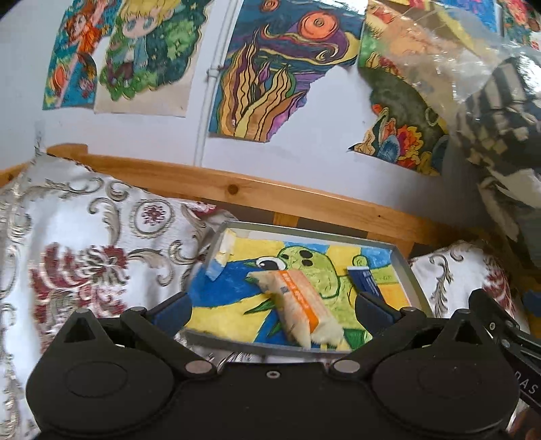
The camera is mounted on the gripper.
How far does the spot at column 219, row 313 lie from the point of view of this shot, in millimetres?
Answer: 323 mm, roughly.
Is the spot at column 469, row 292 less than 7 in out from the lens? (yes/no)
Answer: no
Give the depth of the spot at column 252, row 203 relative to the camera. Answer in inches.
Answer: About 18.0 in.
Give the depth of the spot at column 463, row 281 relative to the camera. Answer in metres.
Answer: Somewhere near 0.344 m.
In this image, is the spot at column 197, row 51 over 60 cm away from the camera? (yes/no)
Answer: no
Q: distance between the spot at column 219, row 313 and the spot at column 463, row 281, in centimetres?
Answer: Close to 40.3 cm.
